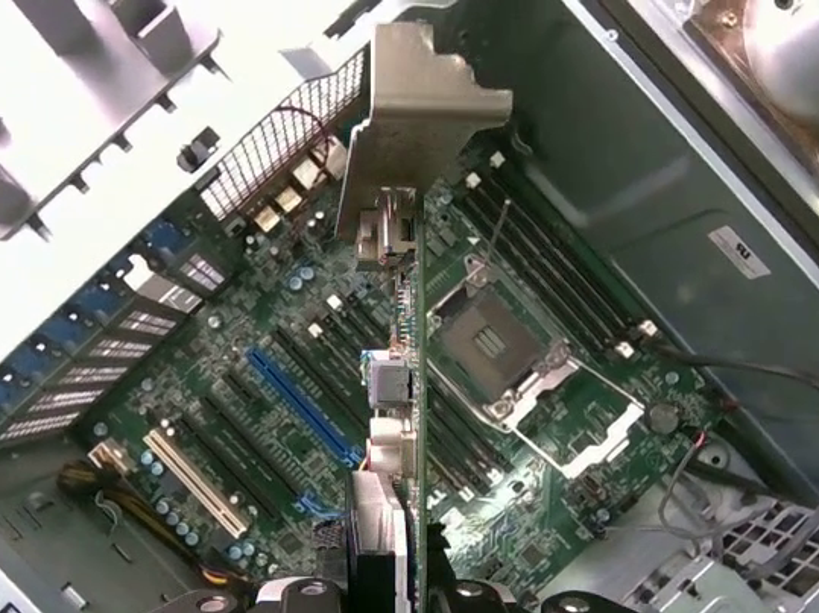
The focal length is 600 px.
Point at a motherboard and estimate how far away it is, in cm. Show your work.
Pixel: (240, 428)
Edges: (193, 549), (556, 219)
Size in the image = √((556 - 193)² + (549 - 219)²) = 491 px
Real size ≈ 31.6 cm
Distance = focal length × real size / size in the image = 600 × 31.6 / 491 = 38.6 cm
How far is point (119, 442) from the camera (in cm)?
38.1
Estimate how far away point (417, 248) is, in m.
0.13
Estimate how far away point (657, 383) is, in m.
0.39
